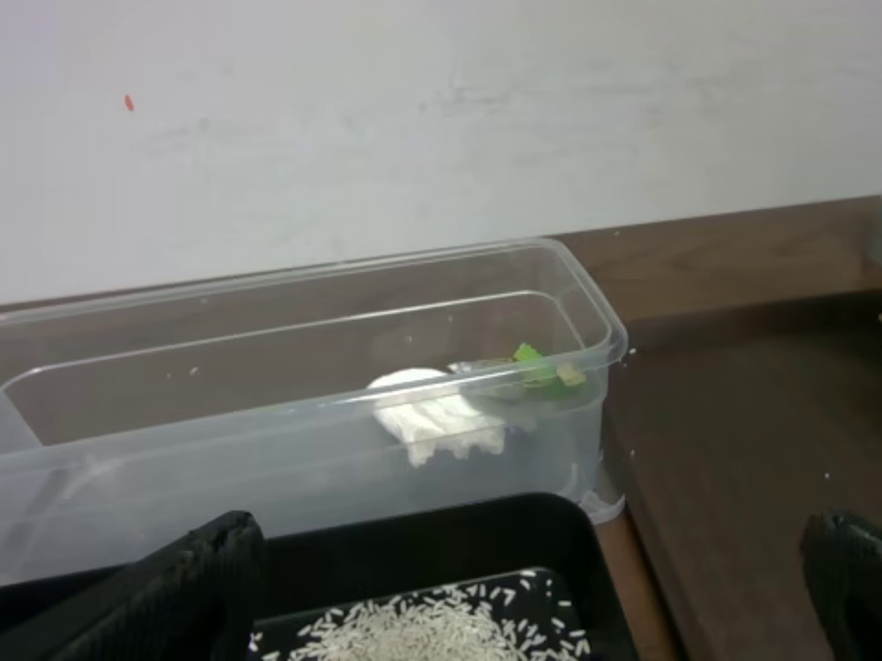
To point directly at the black tray at 467,544, which way does the arm need to shift in the wrist camera view, upward or downward?
down
